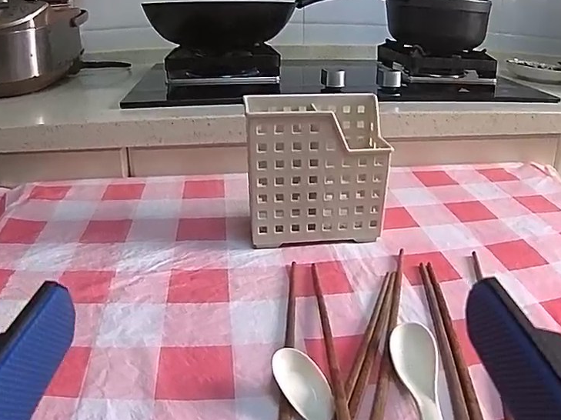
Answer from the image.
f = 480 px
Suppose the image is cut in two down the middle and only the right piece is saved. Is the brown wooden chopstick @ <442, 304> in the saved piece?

Yes

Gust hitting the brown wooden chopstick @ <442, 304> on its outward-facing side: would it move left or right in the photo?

Left

